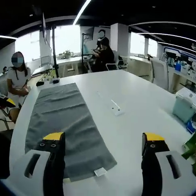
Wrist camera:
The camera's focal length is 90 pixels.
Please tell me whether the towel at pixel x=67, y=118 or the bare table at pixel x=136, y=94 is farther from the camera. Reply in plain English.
Between the bare table at pixel x=136, y=94 and the towel at pixel x=67, y=118, the one that lies farther from the camera is the bare table.
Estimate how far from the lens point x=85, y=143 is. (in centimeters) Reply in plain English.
In camera coordinates, point x=85, y=143 has a depth of 28.2 centimeters.
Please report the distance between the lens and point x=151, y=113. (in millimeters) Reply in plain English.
Measured from the camera, point x=151, y=113 is 401 millimeters away.
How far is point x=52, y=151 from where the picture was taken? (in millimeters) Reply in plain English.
The z-distance from the camera to point x=52, y=151 is 60 millimeters.
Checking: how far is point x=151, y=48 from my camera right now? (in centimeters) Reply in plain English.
The depth of point x=151, y=48 is 485.8 centimeters.
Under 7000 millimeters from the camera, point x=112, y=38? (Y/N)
Y.
